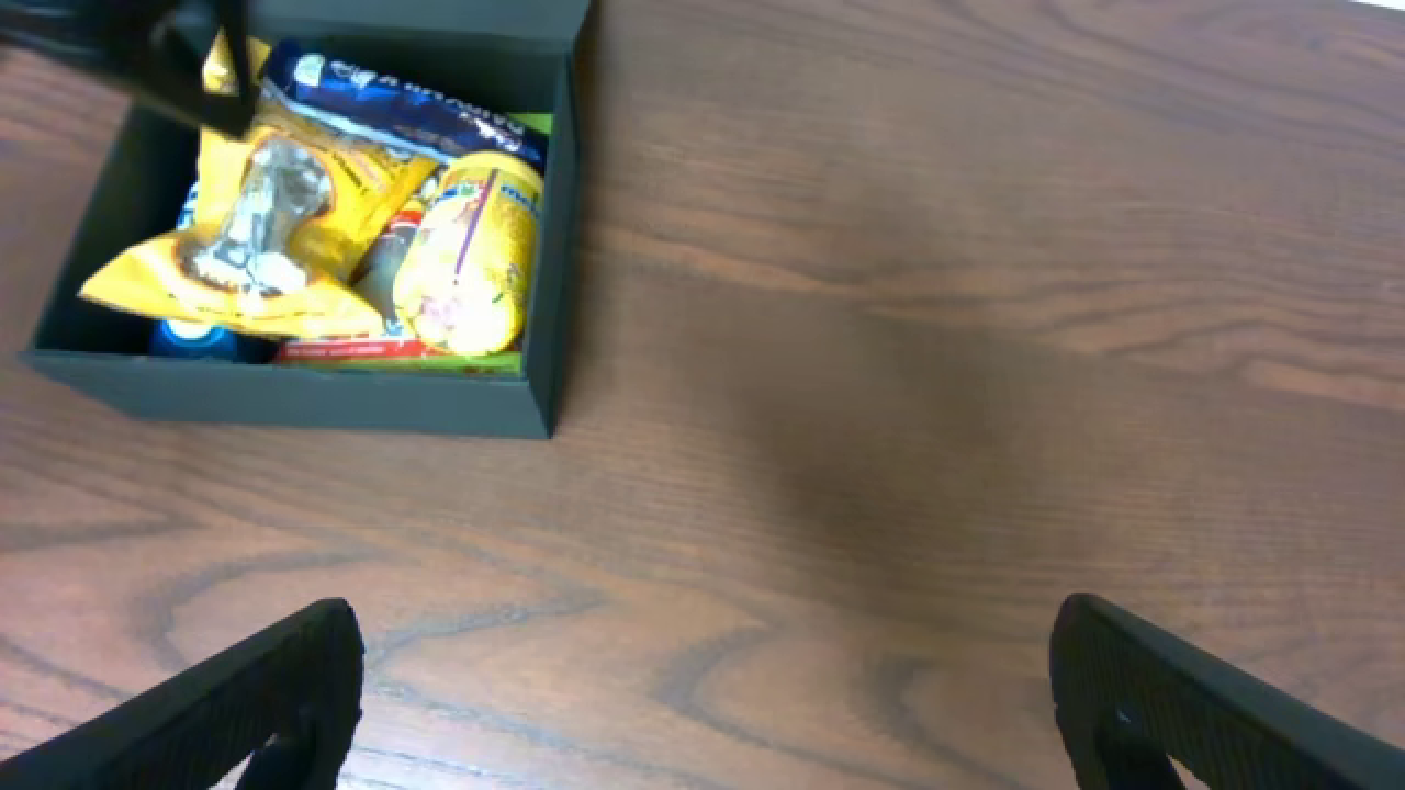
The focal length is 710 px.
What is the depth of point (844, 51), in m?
0.47
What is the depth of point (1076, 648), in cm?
8.9
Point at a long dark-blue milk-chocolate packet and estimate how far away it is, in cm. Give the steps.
Location: (398, 113)
Endpoints: (394, 145), (415, 85)
Apparent span = sqrt((415 - 394)^2 + (145 - 85)^2) = 64 px
Real span ≈ 3.1 cm
Depth = focal length * real span / apparent span = 710 * 3.1 / 64 = 34.4 cm
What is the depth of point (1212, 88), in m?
0.49
